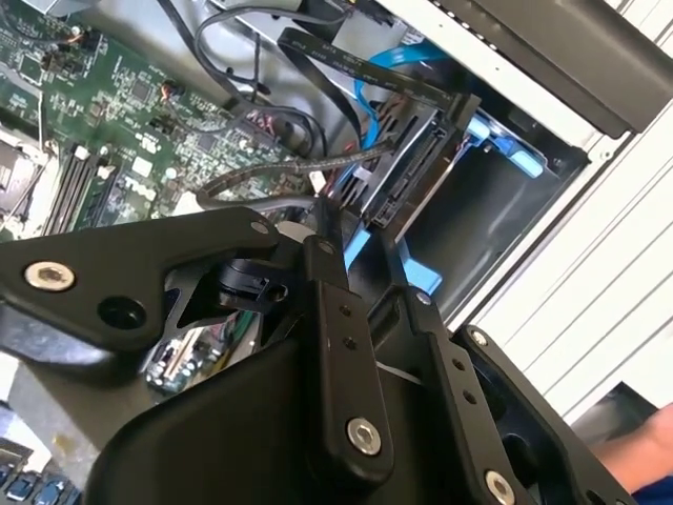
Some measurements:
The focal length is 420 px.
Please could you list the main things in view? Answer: Black gripper, green circuit board, cables, blue plastic parts, metal case, part of an arm
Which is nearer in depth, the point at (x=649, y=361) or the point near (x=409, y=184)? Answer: the point near (x=409, y=184)
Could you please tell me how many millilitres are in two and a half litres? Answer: There are 2500 millilitres in two and a half litres.
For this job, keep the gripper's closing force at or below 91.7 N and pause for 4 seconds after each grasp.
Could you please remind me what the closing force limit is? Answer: The closing force limit is 91.7 N.
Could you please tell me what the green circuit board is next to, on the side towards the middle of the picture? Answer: The green circuit board is next to a bundle of dark cables.
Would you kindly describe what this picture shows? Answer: A black robotic gripper is held over an open computer case with a circuit board, cables and blue plastic parts inside, and part of a person's arm shows at the lower right.
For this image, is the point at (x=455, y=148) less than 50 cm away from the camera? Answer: yes
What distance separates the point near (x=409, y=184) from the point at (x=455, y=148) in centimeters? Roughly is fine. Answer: roughly 3 cm
